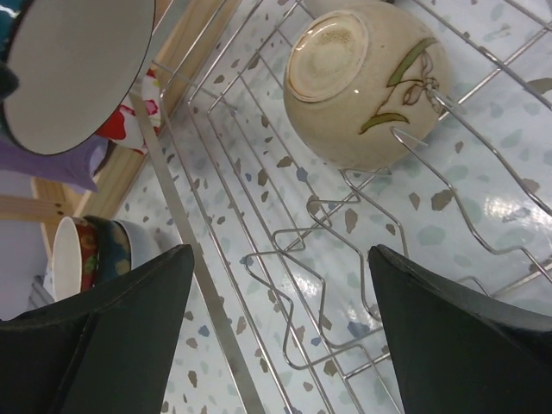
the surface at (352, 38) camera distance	20 centimeters
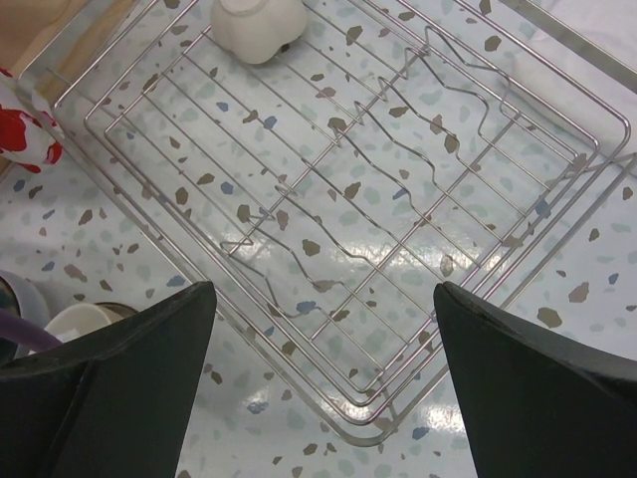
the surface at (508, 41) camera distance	39 centimeters
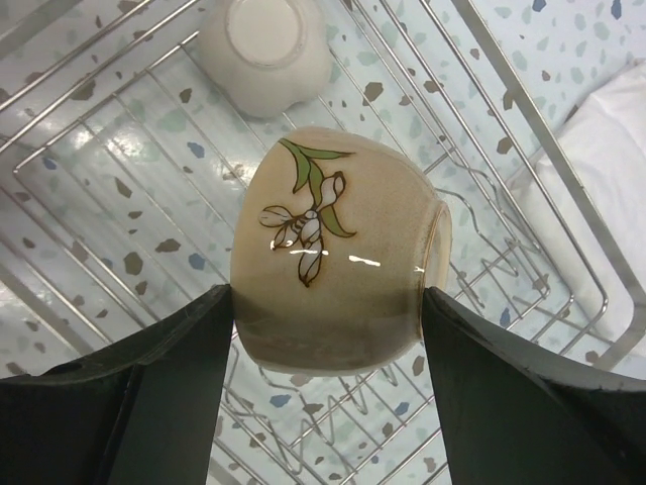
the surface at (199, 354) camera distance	11 centimeters
